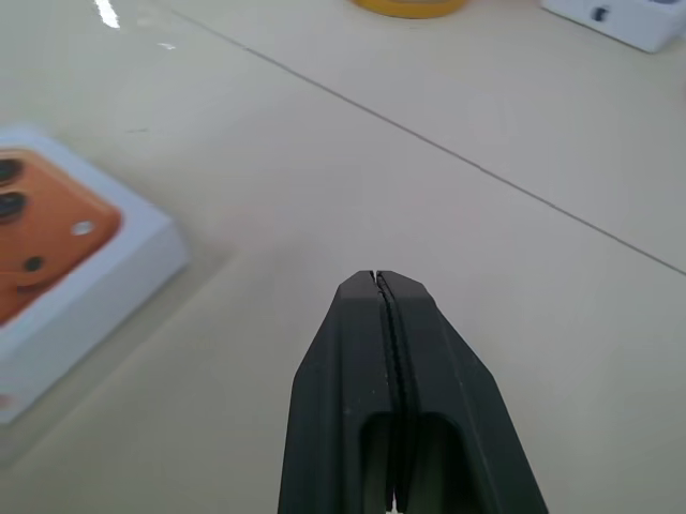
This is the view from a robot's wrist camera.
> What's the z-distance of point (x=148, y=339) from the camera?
Around 0.163 m.
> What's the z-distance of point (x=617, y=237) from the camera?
Around 0.209 m.
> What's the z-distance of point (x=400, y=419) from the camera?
Around 0.060 m.
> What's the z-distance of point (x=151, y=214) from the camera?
Around 0.164 m.
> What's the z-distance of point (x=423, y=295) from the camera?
Around 0.078 m.
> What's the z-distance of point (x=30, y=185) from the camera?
Around 0.163 m.
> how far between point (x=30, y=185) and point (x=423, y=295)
Around 0.164 m.
